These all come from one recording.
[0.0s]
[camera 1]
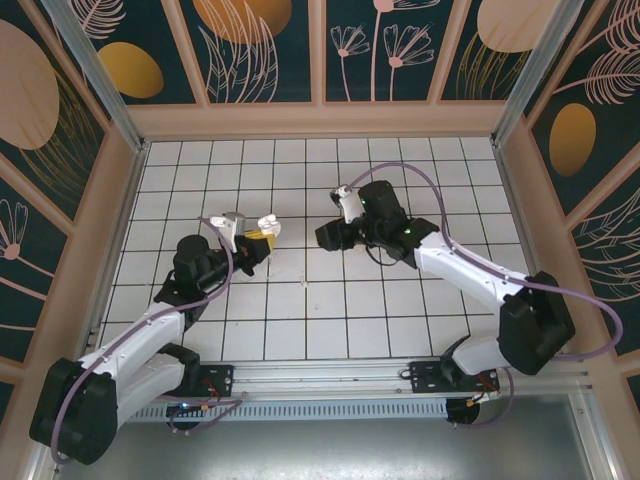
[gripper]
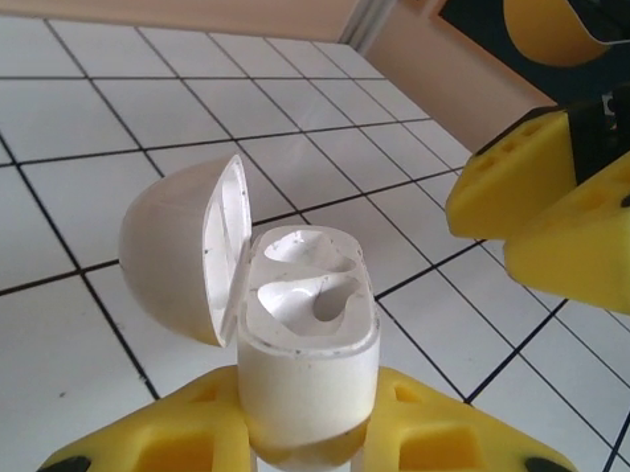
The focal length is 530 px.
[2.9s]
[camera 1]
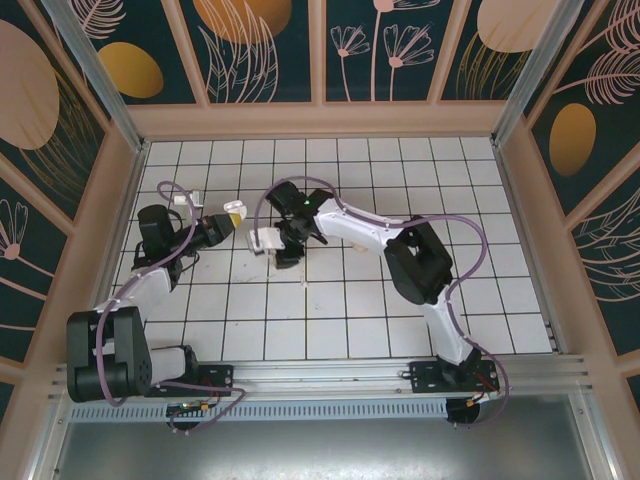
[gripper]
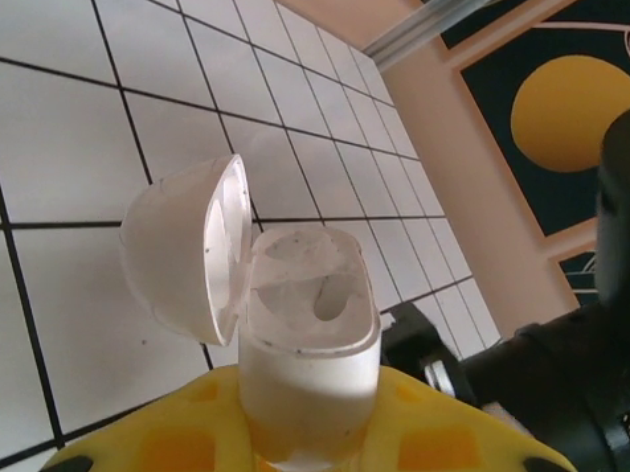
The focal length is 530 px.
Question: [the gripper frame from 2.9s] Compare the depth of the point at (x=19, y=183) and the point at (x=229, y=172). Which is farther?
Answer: point at (x=19, y=183)

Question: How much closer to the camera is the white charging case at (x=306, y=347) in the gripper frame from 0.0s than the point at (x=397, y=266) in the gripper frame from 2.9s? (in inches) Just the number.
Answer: 20.9

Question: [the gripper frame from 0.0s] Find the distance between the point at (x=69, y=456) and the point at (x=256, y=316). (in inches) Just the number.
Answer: 1.1

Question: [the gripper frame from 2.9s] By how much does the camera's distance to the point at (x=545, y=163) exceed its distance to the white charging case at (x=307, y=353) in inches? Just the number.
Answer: 29.9

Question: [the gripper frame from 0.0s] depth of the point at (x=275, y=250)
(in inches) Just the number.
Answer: 3.6

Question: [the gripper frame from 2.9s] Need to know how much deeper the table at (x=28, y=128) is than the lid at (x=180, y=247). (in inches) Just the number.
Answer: 8.0

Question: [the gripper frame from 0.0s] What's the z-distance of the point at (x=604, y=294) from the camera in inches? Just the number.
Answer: 6.1

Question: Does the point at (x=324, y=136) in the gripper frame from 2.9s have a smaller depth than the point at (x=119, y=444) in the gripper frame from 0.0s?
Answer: Nope.

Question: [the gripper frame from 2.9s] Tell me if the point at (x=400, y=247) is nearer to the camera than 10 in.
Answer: Nope.

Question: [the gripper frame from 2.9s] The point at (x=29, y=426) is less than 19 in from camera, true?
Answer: Yep.

